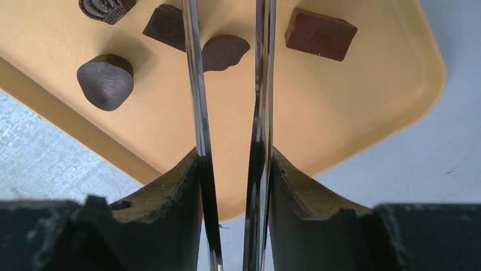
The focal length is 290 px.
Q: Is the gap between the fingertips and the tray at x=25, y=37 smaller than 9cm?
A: No
